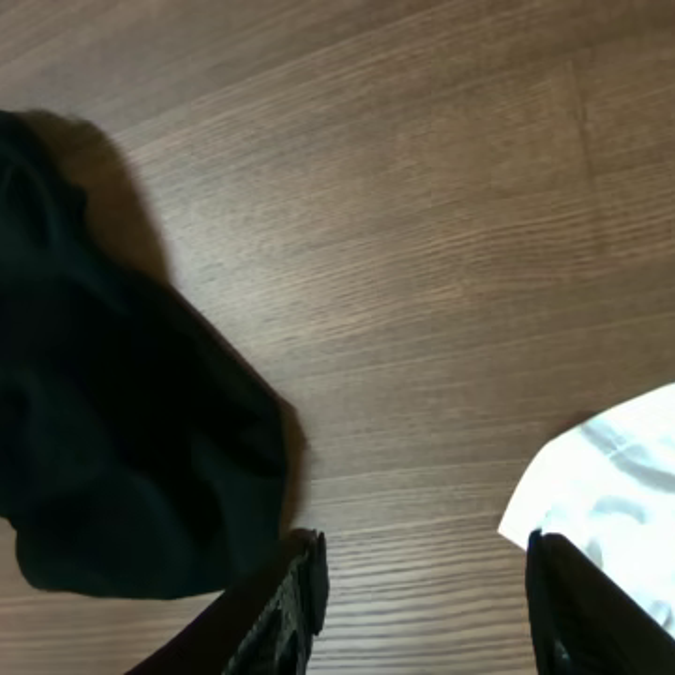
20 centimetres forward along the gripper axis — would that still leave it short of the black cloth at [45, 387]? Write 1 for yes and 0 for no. 1
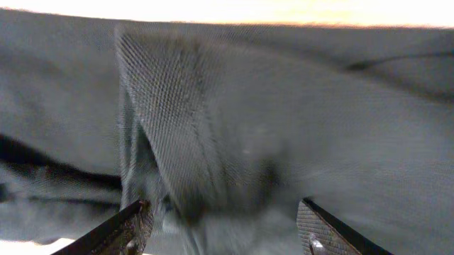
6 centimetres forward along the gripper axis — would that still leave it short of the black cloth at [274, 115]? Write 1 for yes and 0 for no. 0
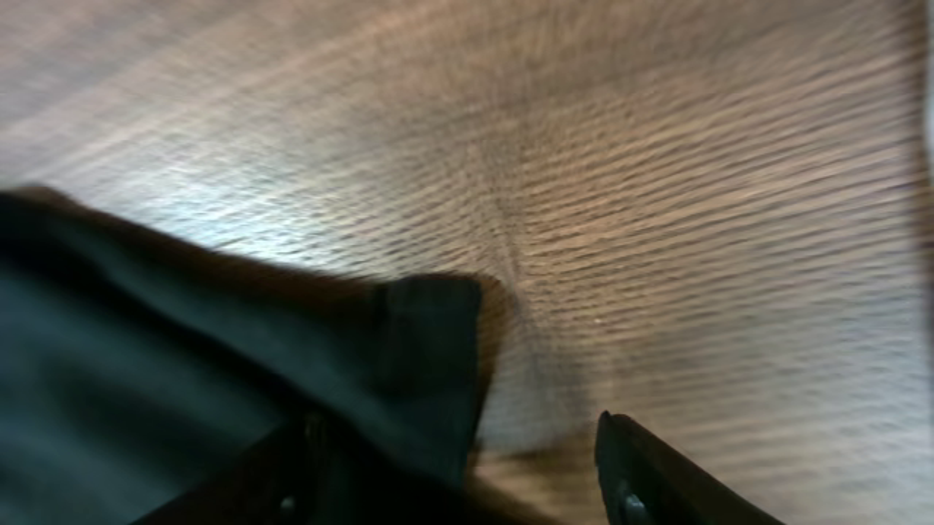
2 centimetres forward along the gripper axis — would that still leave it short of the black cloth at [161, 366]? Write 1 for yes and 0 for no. 1
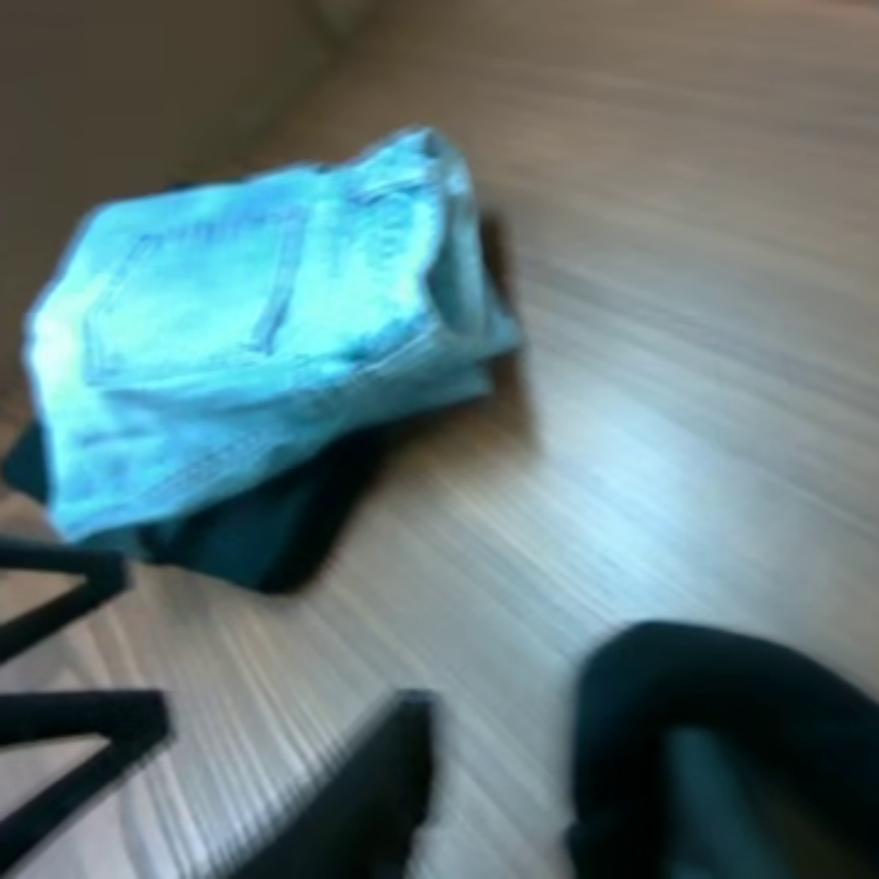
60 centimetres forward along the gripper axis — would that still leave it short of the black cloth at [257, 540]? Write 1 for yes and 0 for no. 0
